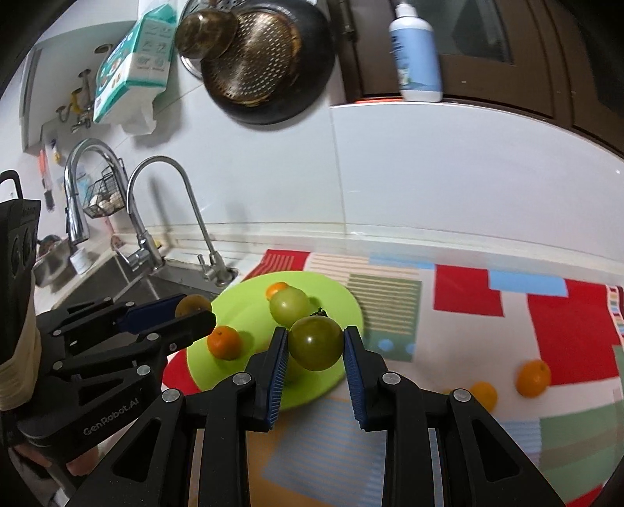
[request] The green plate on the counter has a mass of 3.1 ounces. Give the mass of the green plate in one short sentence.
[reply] The green plate has a mass of 3.1 ounces.
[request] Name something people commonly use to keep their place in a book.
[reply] A bookmark
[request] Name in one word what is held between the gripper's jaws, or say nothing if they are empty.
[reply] Tomato
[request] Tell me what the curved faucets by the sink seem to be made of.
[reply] Shiny metal
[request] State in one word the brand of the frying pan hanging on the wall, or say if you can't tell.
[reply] Unknown
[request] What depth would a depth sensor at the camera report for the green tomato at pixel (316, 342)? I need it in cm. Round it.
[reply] It's roughly 11 cm from the lens.
